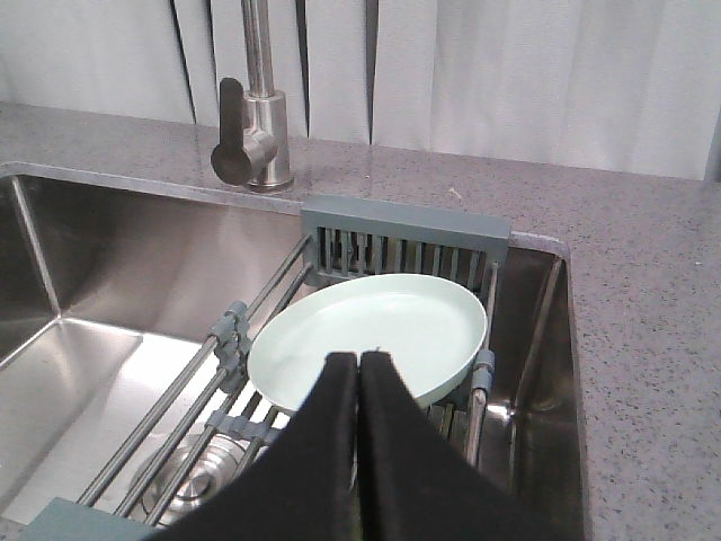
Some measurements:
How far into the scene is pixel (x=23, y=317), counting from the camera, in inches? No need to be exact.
around 26 in
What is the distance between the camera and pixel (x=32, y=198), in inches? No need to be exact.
around 25 in
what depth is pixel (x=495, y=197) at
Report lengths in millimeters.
around 558 mm
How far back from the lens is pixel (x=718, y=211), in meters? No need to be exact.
around 0.53 m
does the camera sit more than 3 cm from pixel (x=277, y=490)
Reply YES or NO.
YES
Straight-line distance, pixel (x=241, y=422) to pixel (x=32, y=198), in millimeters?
around 412 mm
